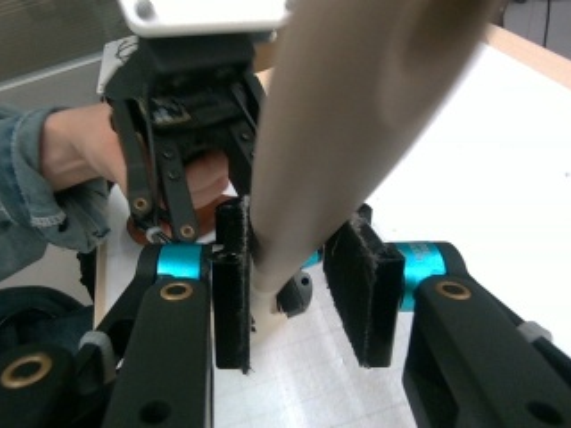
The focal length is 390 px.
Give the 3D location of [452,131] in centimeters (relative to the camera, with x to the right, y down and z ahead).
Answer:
(17.1, -8.6, 41.7)

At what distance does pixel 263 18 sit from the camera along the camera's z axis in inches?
5.75

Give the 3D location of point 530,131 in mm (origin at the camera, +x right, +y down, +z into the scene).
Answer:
(238, -81, 400)

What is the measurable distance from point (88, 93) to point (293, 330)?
2.212 metres

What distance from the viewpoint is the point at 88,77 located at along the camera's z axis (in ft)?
7.154

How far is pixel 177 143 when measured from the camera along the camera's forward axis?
0.174m

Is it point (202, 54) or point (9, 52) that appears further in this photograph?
point (9, 52)

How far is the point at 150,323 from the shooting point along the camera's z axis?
0.191ft

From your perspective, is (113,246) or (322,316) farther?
(113,246)

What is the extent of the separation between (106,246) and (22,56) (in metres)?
2.503

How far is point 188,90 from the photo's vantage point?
0.172m

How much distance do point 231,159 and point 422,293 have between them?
142mm

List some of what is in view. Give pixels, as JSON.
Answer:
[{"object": "spoon", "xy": [354, 107]}]

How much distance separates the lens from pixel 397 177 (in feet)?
1.250

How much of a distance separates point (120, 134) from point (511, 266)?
0.283 metres

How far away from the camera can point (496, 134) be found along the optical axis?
0.403m

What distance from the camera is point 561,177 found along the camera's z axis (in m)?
0.353

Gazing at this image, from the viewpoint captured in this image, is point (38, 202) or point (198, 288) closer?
point (198, 288)
